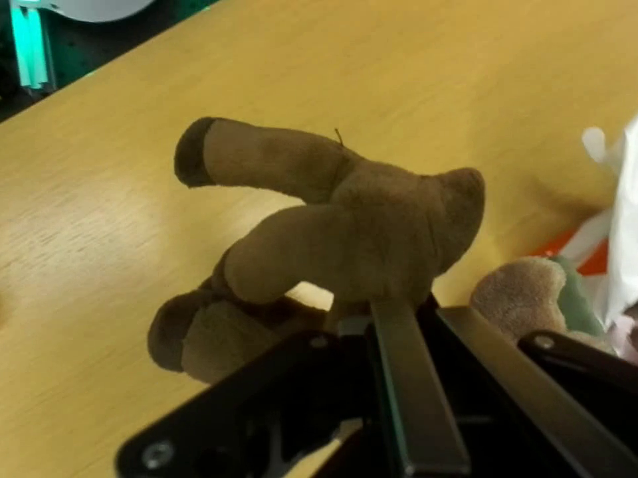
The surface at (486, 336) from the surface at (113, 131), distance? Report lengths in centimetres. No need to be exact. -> ~34 centimetres.
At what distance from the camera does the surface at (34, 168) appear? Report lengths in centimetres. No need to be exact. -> ~36 centimetres.
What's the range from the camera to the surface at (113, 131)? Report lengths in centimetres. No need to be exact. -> ~37 centimetres.
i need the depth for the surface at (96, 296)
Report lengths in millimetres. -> ~344 millimetres.
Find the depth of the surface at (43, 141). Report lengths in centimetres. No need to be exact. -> ~36 centimetres.
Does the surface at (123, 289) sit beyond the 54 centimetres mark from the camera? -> No.
